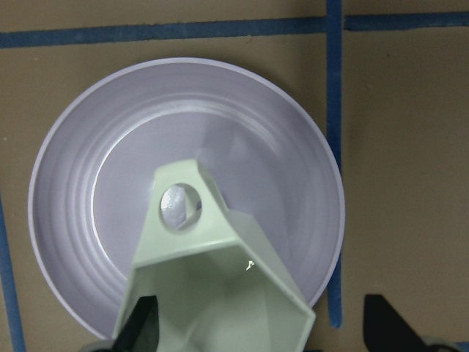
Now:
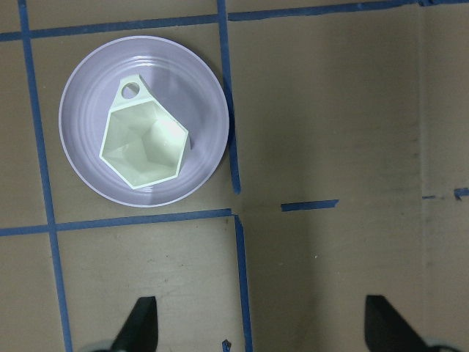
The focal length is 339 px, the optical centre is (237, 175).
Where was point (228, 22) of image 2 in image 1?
[344, 33]
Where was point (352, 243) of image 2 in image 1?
out of view
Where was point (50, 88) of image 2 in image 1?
[15, 141]
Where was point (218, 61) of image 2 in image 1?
[321, 105]
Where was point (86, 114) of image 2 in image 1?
[81, 193]
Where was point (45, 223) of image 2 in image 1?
out of view
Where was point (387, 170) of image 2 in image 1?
out of view
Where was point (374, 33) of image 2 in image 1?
out of view
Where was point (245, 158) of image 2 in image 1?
[354, 271]
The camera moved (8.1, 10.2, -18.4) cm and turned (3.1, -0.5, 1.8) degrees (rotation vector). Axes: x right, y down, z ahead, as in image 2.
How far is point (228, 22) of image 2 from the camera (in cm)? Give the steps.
In image 1: (344, 33)
Lens distortion: small
Corrected for the turn = (344, 33) rotated by (-3.1, 0.5, -1.8) degrees = (341, 51)
Disparity in x = 341 − 228 = 113 px
Pixels from centre = 341 − 237 = 104 px
Depth = (focal length × move right − pixels from centre × move ahead) ÷ disparity = (339 × 8.1 − 104 × (-18.4)) ÷ 113 = (2745.9 − (-1913.6)) ÷ 113 = 4659.5 ÷ 113 = 41.2 cm
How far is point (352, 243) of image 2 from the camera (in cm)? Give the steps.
In image 1: out of view, so can't triangulate
Estimated depth ≈ 44.2 cm
